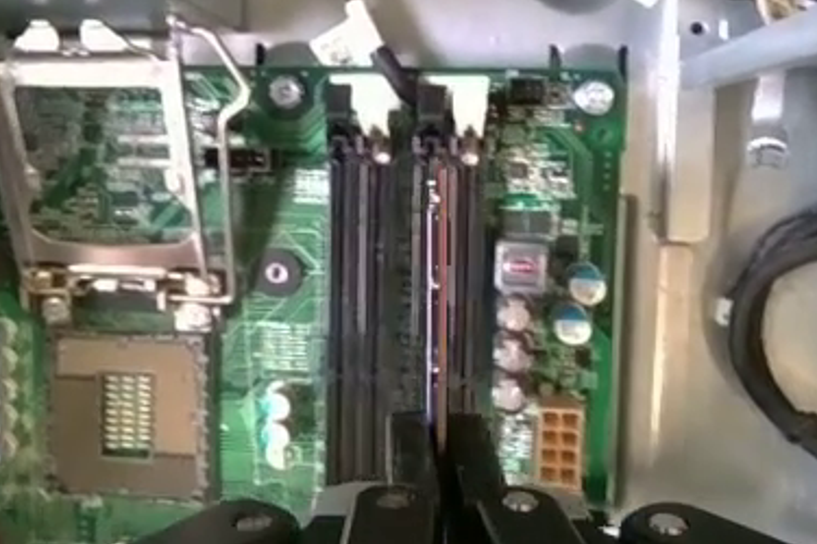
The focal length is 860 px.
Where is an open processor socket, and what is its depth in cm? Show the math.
Pixel: (125, 412)
Opposite edges: (51, 417), (205, 417)
Size in the image = 205 - 51 = 154 px
Physical size ≈ 4.0 cm
Depth = focal length × physical size / size in the image = 860 × 4.0 / 154 = 22.3 cm
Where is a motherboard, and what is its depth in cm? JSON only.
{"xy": [116, 220], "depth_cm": 21.0}
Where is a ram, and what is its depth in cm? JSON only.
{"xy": [436, 327], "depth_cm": 19.5}
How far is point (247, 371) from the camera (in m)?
0.21
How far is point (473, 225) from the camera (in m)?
0.20
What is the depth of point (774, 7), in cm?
16.1
